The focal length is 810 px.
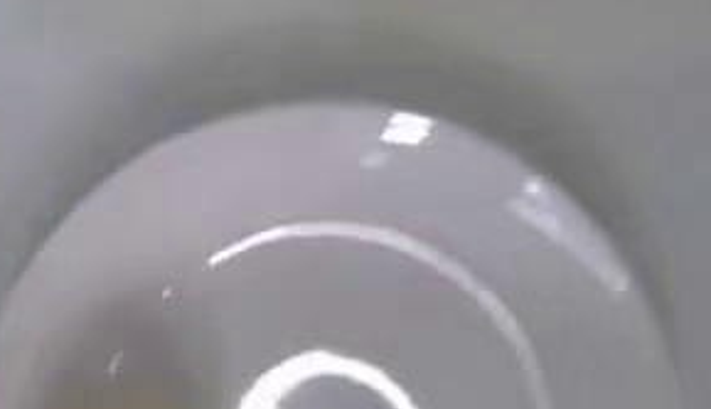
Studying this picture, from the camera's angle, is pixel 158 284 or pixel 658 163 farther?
pixel 658 163

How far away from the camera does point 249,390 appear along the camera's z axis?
359mm

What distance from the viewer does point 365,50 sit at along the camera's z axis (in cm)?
39.7

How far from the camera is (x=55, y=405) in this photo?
0.329 m

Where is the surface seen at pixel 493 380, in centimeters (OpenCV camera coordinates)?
(6.2, 8.2, 38.6)

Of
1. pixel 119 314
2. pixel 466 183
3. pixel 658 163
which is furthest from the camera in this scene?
pixel 658 163

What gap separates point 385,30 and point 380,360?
155 mm

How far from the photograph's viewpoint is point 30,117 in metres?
0.355

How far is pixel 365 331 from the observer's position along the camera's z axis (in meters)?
0.375

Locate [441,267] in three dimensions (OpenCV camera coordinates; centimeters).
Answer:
(3.7, 2.9, 38.4)

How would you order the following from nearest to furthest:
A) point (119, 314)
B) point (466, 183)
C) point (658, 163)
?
point (119, 314)
point (466, 183)
point (658, 163)

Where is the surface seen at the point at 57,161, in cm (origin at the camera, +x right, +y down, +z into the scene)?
(-13.5, -2.0, 35.5)

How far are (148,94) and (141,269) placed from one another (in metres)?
0.082

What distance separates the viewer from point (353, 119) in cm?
36.4

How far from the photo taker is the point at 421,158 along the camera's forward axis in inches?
14.70

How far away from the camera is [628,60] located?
0.428 metres

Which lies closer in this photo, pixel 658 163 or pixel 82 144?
pixel 82 144

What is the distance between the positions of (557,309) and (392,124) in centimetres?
11.4

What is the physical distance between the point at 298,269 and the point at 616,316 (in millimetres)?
144

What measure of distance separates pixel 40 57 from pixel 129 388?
0.156 metres

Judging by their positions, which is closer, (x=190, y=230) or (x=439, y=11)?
(x=190, y=230)

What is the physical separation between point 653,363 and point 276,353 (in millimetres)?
169

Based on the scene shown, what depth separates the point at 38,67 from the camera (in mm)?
358
